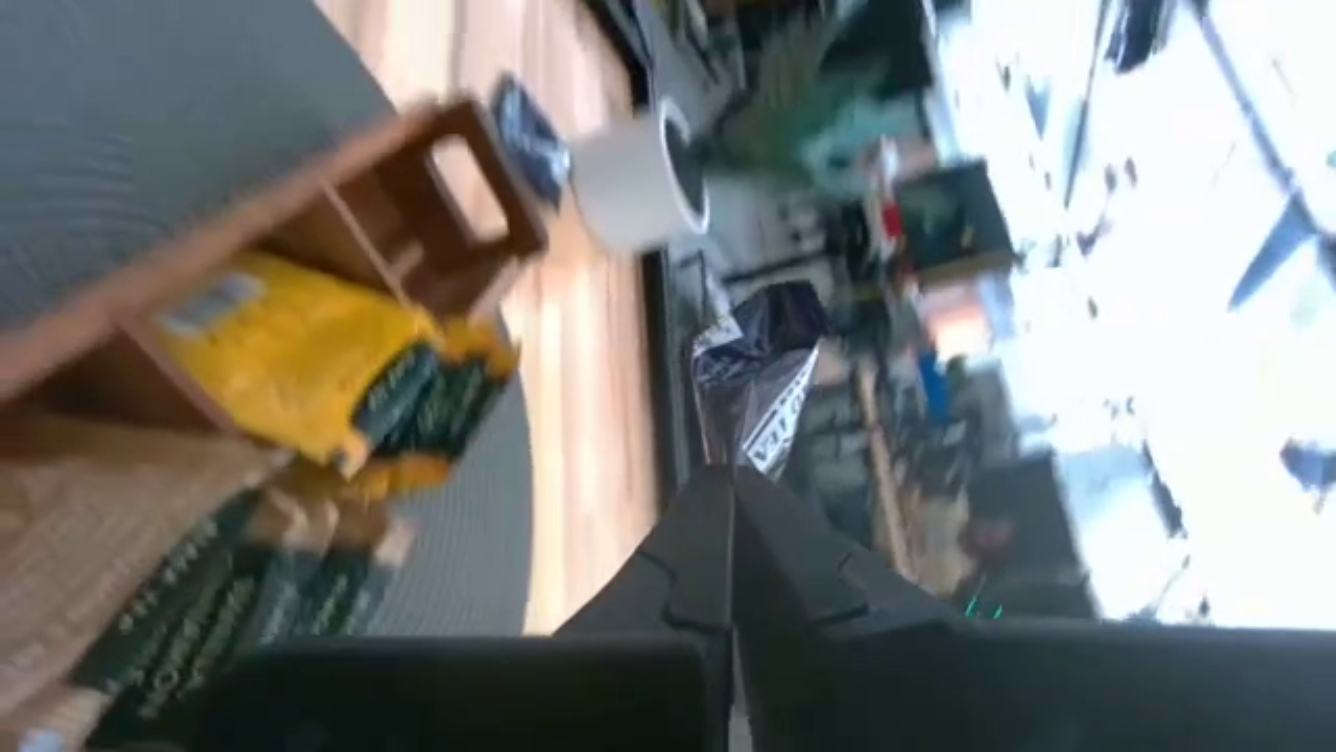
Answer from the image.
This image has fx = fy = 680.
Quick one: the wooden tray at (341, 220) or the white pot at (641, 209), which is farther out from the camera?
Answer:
The white pot.
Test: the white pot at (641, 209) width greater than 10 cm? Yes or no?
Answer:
No.
